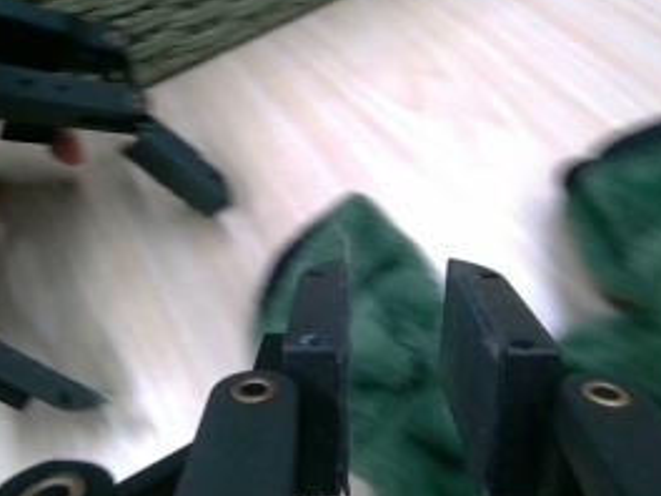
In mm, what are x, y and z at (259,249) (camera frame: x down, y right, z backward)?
(1, -27, -208)

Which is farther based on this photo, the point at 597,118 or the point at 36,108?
the point at 597,118

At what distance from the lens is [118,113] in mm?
189

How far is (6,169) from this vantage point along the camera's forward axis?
254 mm

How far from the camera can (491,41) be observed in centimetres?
25.1

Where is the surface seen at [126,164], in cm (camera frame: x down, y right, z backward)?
(-3.7, -9.0, -24.3)

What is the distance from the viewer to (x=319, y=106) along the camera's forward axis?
24.4cm

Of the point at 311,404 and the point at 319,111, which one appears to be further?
the point at 319,111

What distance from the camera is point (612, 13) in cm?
25.0

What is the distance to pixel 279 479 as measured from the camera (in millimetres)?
52

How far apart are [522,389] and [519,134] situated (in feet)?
0.558

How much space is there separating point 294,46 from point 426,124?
85mm

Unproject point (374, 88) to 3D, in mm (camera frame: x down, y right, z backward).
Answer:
(-71, 20, -245)

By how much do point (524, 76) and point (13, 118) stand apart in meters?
0.197

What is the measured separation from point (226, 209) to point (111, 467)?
9.6 cm

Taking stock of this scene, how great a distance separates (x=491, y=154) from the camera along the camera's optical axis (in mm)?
216

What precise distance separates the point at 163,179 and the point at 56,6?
0.085 metres

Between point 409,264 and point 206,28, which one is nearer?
point 409,264

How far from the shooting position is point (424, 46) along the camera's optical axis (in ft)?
0.838

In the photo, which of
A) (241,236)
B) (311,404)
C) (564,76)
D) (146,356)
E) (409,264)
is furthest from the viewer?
(564,76)

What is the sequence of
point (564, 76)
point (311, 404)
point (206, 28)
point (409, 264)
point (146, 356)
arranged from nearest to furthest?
point (311, 404)
point (409, 264)
point (146, 356)
point (564, 76)
point (206, 28)

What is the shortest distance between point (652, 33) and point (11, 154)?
298 millimetres

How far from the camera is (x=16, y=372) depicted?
0.156m
